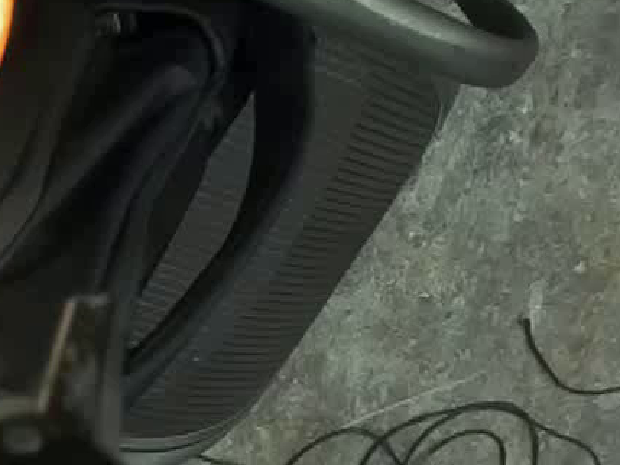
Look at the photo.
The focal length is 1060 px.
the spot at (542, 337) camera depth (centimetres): 174.8
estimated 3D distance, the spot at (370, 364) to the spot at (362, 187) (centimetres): 76.6
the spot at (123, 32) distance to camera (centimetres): 55.3
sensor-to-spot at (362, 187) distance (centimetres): 92.7
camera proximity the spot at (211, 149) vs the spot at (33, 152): spot at (33, 152)
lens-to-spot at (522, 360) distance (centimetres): 176.0
